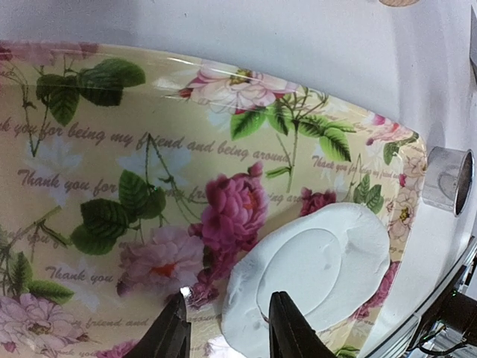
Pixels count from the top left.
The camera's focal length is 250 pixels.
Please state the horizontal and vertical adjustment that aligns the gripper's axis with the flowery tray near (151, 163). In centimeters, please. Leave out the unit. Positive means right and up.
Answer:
-2.7, 5.5
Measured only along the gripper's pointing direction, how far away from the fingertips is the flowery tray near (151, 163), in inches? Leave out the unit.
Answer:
0.5
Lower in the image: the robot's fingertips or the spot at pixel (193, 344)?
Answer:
the spot at pixel (193, 344)
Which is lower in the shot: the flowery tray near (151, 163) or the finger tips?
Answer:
the finger tips
